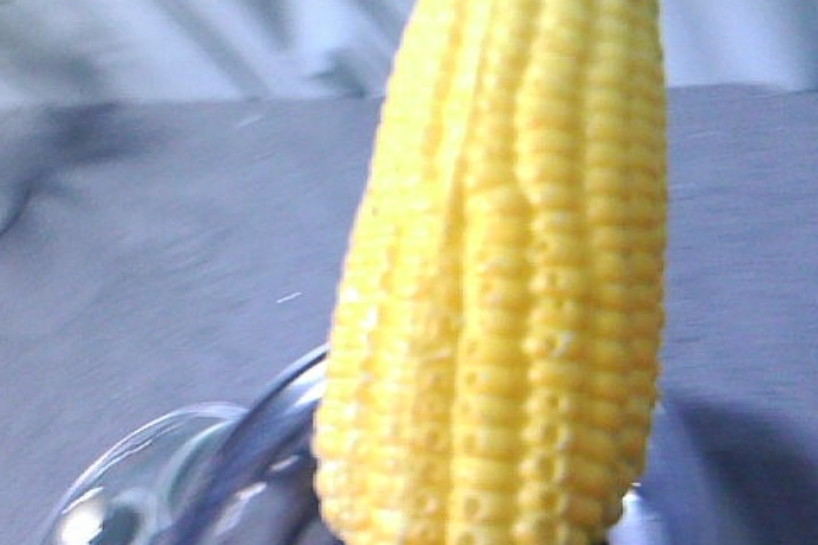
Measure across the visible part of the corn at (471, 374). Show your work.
Actual size ~ 3.9 cm
Endpoints: (330, 351), (650, 405)
Size in the image = sqrt((650 - 330)**2 + (405 - 351)**2) = 325 px
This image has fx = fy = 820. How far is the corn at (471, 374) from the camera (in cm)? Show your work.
Distance from the camera = focal length * actual size / size in the image = 820 * 3.9 / 325 = 9.8 cm
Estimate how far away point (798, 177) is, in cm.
49.1
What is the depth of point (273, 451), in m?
0.384
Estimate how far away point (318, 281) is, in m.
0.664
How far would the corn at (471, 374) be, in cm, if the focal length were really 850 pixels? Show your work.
Distance from the camera = focal length * actual size / size in the image = 850 * 3.9 / 325 = 10.2 cm
